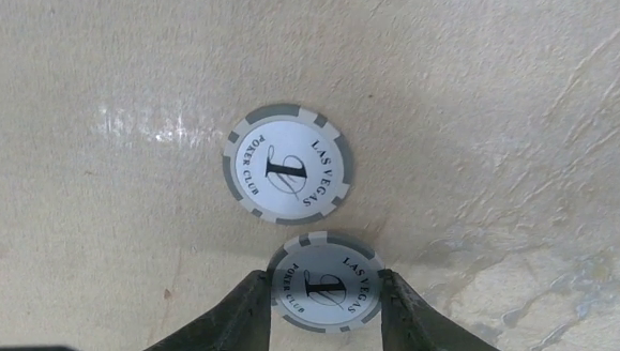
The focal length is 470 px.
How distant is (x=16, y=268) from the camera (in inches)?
6.89

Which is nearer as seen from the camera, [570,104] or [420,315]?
[420,315]

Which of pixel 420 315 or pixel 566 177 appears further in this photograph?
pixel 566 177

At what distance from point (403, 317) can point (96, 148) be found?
109 mm

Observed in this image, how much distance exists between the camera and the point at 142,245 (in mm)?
166

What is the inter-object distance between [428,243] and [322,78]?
0.214ft

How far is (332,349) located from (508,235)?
80 mm

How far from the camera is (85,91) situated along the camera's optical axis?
14.3cm

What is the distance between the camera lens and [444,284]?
0.161 m

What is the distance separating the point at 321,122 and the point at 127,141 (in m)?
0.061

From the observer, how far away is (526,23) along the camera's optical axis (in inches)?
4.84

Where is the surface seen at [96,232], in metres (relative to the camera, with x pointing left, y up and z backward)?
(0.074, -0.020, -0.165)

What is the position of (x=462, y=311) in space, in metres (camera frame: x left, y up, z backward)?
(-0.056, -0.050, -0.165)

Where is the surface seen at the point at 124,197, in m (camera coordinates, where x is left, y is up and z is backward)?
(0.062, -0.007, -0.158)

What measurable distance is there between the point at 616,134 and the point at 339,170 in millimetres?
82

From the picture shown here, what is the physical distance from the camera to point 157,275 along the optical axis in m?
0.171

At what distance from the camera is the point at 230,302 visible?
11.1 cm

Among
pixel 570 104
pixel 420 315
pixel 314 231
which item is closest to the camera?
pixel 420 315

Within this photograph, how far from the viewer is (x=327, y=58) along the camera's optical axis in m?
0.132

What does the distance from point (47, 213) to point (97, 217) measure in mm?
18

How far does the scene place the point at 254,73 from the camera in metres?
0.136

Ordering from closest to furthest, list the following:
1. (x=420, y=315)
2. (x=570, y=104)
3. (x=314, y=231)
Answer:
(x=420, y=315), (x=570, y=104), (x=314, y=231)
